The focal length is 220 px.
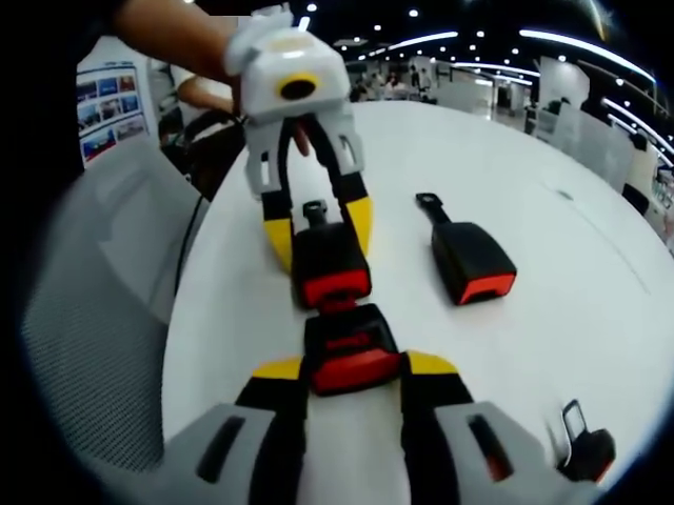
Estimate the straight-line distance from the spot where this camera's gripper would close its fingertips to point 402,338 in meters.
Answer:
0.035

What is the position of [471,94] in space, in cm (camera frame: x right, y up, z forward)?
(95.6, 124.8, 113.8)

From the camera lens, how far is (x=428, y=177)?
0.969 ft

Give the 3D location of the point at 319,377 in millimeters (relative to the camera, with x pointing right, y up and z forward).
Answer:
(-13, -60, 101)

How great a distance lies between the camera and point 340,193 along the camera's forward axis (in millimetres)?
171

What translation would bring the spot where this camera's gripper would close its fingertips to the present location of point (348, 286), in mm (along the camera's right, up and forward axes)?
(-2, 44, 14)

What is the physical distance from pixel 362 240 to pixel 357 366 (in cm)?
10.4

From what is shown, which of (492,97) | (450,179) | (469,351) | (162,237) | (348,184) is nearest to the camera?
(469,351)

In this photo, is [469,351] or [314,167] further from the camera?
[314,167]

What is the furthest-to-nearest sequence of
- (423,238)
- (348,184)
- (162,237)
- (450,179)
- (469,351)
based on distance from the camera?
(450,179) > (162,237) > (423,238) > (348,184) > (469,351)

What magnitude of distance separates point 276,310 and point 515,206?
306 mm

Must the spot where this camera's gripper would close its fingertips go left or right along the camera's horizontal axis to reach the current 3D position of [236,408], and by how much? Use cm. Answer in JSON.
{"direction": "left", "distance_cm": 4.0}

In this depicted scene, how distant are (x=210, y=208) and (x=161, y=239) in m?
0.104

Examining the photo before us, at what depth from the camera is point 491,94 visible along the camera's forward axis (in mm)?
3405

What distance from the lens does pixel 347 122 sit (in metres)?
0.159

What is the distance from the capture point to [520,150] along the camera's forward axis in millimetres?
430

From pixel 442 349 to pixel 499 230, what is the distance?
155mm

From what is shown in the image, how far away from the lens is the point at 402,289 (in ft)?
0.528

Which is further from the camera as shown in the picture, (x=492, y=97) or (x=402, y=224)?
(x=492, y=97)

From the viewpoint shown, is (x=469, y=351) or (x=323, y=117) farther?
(x=323, y=117)

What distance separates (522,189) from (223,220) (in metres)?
0.458

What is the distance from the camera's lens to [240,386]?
0.116 meters

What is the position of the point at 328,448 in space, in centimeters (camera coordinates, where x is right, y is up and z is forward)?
(-0.9, -10.3, 8.7)

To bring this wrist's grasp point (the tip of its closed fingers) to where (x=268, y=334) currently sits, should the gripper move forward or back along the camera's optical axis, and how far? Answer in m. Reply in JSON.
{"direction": "forward", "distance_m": 0.019}

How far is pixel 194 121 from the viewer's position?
0.750 meters

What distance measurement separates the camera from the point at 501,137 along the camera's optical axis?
53.0 centimetres

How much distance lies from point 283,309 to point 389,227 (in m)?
0.126
